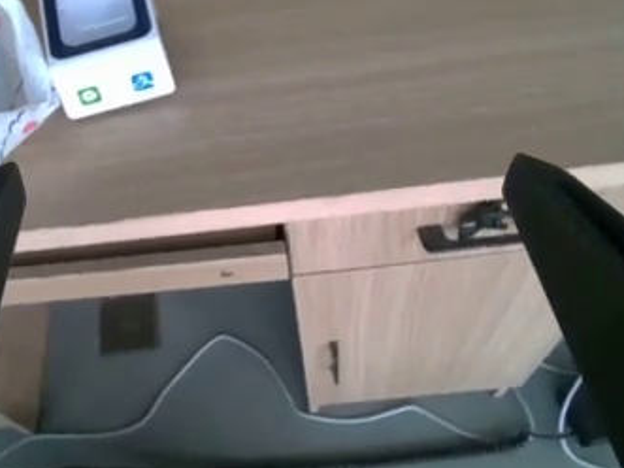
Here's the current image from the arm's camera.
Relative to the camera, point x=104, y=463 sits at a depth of 1.091m.
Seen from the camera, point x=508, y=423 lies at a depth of 1.136m.
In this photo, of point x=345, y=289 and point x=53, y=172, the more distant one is point x=345, y=289.
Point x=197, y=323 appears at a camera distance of 1.225m.
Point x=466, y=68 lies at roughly 0.524m from the camera.
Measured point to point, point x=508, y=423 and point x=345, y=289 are 0.627m apart.
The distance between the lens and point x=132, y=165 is 0.492m.
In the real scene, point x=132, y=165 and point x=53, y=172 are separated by 0.068m, point to point.
